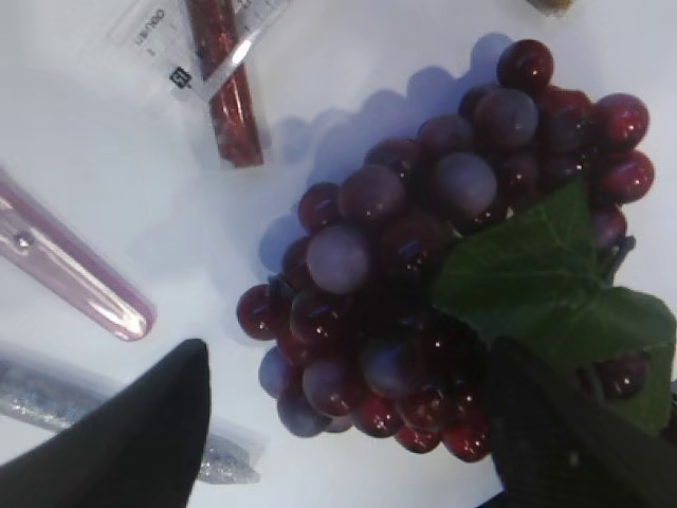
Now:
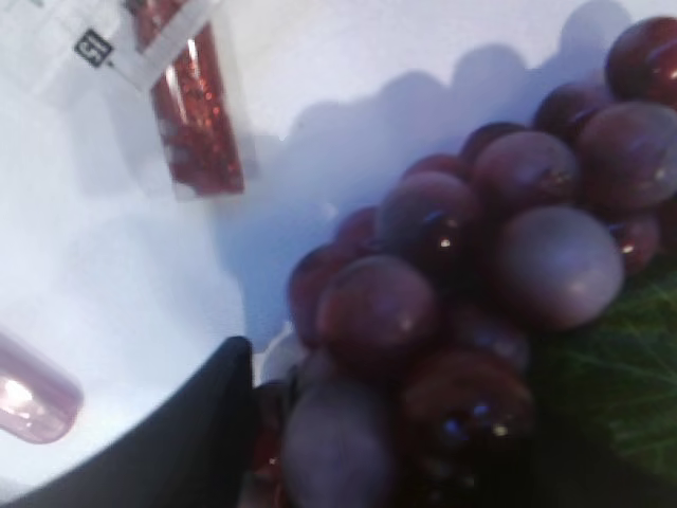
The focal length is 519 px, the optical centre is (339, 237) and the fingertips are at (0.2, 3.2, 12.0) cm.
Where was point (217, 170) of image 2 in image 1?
[247, 150]
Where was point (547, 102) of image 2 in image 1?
[464, 98]
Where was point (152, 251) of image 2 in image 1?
[206, 205]
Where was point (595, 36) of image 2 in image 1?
[492, 54]
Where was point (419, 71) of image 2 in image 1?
[384, 88]
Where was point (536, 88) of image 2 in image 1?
[460, 91]
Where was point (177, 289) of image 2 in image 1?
[221, 231]
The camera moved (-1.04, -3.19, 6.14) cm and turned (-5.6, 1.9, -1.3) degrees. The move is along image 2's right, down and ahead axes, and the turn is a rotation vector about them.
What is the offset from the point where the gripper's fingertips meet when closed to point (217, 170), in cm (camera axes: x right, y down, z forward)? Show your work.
In image 1: (247, 150)
Lens distortion: small
With the camera's turn undone = (247, 150) rotated by (5.6, -1.9, 1.3) degrees = (230, 94)
Disparity in y = 94 − 170 = -76 px
Pixels from centre = 94 − 237 = -143 px
Depth = (focal length × move down − pixels from centre × move ahead) / disparity = (519 × (-3.19) − (-143) × 6.14) / (-76) = (-1655.61 − (-878.02)) / (-76) = -777.59 / (-76) = 10.2 cm
Right of the camera = (x − centre x) × depth / focal length = (217 − 339) × 10.2 / 519 = -2.4 cm
Down from the camera = (y − centre y) × depth / focal length = (170 − 237) × 10.2 / 519 = -1.3 cm
From the fingertips = (right, down, depth) − fingertips = (-2.4, -1.3, 10.2) − (0.2, 3.2, 12.0) = (-2.6, -4.5, -1.8) cm
Between the fingers? no
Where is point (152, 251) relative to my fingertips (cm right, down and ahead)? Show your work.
In image 1: (206, 205)
Lens distortion: small
With the camera's turn undone = (206, 205) rotated by (5.6, -1.9, 1.3) degrees = (187, 150)
Disparity in y = 150 − 251 = -101 px
Pixels from centre = 150 − 237 = -87 px
Depth = (focal length × move down − pixels from centre × move ahead) / disparity = (519 × (-3.19) − (-87) × 6.14) / (-101) = (-1655.61 − (-534.18)) / (-101) = -1121.43 / (-101) = 11.1 cm
Right of the camera = (x − centre x) × depth / focal length = (152 − 339) × 11.1 / 519 = -4.0 cm
Down from the camera = (y − centre y) × depth / focal length = (251 − 237) × 11.1 / 519 = 0.3 cm
From the fingertips = (right, down, depth) − fingertips = (-4.0, 0.3, 11.1) − (0.2, 3.2, 12.0) = (-4.2, -2.9, -0.9) cm
Between the fingers? no
